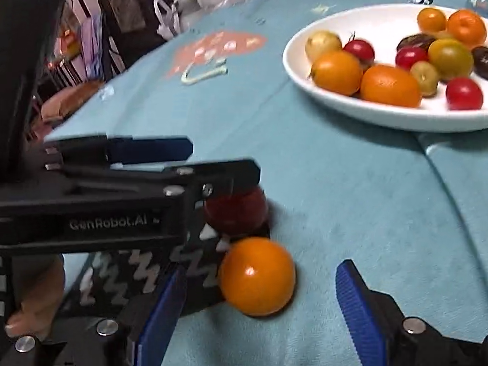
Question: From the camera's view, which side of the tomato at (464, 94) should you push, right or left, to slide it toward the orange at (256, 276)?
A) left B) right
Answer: B

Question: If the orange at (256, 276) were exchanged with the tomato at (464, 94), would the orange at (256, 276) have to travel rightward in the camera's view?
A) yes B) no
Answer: A

